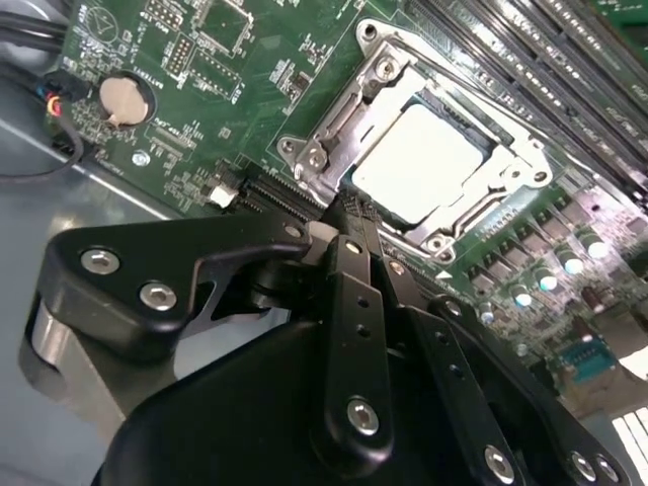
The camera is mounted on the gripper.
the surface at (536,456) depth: 82 mm.
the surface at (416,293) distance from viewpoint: 116 mm.
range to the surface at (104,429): 65 mm.
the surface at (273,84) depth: 161 mm.
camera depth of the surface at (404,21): 143 mm.
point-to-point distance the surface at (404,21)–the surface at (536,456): 138 mm.
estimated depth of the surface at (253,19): 148 mm.
